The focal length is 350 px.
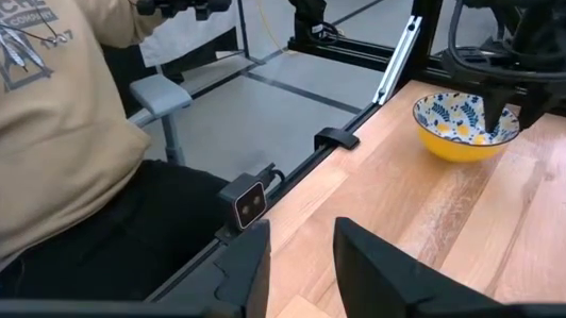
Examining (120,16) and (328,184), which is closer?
(328,184)

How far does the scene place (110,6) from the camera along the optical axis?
662mm

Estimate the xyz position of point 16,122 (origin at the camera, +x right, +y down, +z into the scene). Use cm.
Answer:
(-39.3, -5.4, 49.1)

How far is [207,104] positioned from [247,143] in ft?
1.91

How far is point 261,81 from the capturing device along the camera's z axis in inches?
105.13

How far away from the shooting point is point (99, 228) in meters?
0.59

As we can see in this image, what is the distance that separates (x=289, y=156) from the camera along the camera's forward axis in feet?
6.25

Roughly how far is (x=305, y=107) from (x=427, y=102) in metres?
1.83

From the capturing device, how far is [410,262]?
0.08m

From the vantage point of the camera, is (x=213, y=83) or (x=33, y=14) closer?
(x=33, y=14)

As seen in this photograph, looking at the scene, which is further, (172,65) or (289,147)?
(172,65)

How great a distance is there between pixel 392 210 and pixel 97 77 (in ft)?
1.84

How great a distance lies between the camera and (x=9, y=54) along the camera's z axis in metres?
0.49

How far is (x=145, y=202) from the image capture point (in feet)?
2.14

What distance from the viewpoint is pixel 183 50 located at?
98.64 inches

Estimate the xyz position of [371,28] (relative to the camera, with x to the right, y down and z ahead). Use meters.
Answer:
(0.791, -1.167, 3.197)

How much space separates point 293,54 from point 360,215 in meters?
2.80
